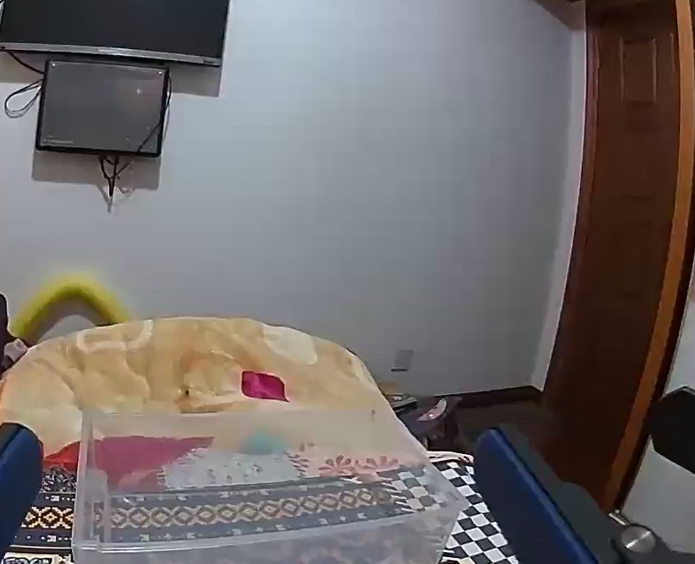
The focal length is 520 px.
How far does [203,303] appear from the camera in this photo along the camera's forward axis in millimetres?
1716

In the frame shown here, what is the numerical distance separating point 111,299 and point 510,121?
1.771 metres

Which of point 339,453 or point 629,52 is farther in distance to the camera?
point 629,52

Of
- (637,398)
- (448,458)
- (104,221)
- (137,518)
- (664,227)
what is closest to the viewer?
(137,518)

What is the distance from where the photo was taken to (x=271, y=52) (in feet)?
5.368

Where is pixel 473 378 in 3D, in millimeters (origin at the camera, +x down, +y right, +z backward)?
(444, 597, -2364)

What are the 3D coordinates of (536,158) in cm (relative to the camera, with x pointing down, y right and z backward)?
(-56.0, 88.8, -226.1)

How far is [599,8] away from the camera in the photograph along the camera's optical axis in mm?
2079

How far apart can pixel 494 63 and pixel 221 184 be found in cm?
129.6

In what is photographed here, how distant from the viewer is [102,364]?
842 millimetres

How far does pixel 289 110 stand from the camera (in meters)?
1.706

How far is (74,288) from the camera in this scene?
148.7 centimetres

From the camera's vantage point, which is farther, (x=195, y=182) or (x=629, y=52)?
(x=629, y=52)

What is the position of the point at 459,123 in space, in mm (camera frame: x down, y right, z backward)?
(-638, 469, -2024)

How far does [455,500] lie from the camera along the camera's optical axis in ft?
1.102

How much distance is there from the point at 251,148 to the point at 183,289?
527mm

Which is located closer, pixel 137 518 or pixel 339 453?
pixel 137 518

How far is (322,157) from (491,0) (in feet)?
3.647

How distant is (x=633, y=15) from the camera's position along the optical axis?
189.9 cm

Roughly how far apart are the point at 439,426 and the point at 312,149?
1.054m

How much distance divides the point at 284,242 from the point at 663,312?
4.116 feet

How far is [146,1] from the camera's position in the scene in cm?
135.3

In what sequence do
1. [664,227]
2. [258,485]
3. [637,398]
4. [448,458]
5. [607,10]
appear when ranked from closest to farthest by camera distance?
[258,485] < [448,458] < [637,398] < [664,227] < [607,10]
